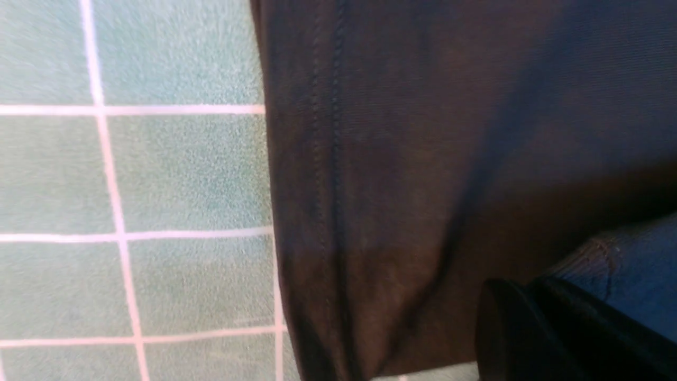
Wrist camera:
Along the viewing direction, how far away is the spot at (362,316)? approx. 16.3cm
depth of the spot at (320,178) approx. 14.8cm
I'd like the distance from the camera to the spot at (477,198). approx. 15.3cm
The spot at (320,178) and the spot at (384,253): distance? approx. 3.3cm
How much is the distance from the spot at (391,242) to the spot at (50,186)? approx. 10.7cm
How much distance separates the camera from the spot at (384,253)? approx. 15.6cm
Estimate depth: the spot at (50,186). approx. 14.6cm
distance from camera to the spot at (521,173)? approx. 15.1cm
